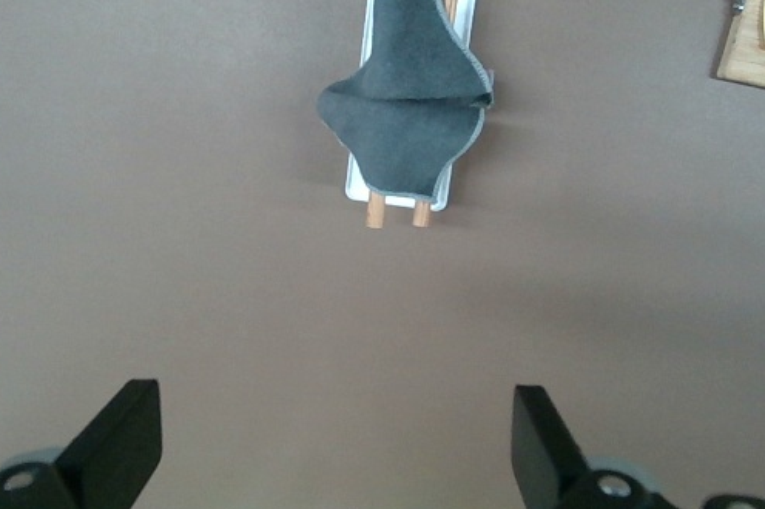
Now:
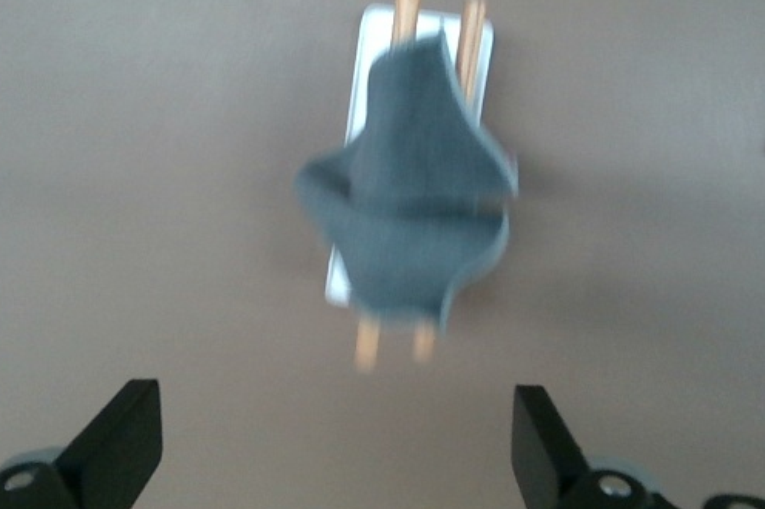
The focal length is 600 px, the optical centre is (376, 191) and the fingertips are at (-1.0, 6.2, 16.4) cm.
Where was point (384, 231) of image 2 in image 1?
[386, 118]
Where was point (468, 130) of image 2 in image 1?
[450, 37]
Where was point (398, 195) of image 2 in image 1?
[397, 92]
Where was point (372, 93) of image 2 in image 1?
[376, 15]
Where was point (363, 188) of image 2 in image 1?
[369, 88]
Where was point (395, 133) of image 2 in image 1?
[393, 41]
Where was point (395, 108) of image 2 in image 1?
[393, 22]
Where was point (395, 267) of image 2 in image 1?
[395, 147]
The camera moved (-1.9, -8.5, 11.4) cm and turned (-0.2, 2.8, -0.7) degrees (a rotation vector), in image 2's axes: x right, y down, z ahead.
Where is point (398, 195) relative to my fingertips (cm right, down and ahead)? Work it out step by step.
Match in image 1: (397, 92)
Lens distortion: small
Corrected for the turn = (397, 92) rotated by (0.2, -2.8, 0.7) degrees = (369, 90)
Parallax in y = 90 - 195 = -105 px
Pixels from centre = 90 - 191 = -101 px
Depth = (focal length * move down - pixels from centre * move ahead) / parallax = (600 * (-8.5) - (-101) * 11.4) / (-105) = (-5100 - (-1151.4)) / (-105) = -3948.6 / (-105) = 37.6 cm
Right of the camera = (x - centre x) * depth / focal length = (398 - 376) * 37.6 / 600 = 1.4 cm
Down from the camera = (y - centre y) * depth / focal length = (195 - 191) * 37.6 / 600 = 0.3 cm
From the fingertips = (right, down, depth) - fingertips = (1.4, 0.3, 37.6) - (-1.0, 6.2, 16.4) = (2.4, -5.9, 21.2) cm
If I closed now, would that point be between the fingertips? no
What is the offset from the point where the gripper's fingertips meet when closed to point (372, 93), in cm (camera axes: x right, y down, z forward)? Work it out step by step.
Match in image 1: (376, 15)
Lens distortion: small
Corrected for the turn = (376, 15) rotated by (0.2, -2.8, 0.7) degrees = (349, 12)
Parallax in y = 12 - 93 = -81 px
Pixels from centre = 12 - 191 = -179 px
Depth = (focal length * move down - pixels from centre * move ahead) / parallax = (600 * (-8.5) - (-179) * 11.4) / (-81) = (-5100 - (-2040.6)) / (-81) = -3059.4 / (-81) = 37.8 cm
Right of the camera = (x - centre x) * depth / focal length = (372 - 376) * 37.8 / 600 = -0.3 cm
Down from the camera = (y - centre y) * depth / focal length = (93 - 191) * 37.8 / 600 = -6.2 cm
From the fingertips = (right, down, depth) - fingertips = (-0.3, -6.2, 37.8) - (-1.0, 6.2, 16.4) = (0.7, -12.4, 21.4) cm
If I closed now, would that point be between the fingertips? no
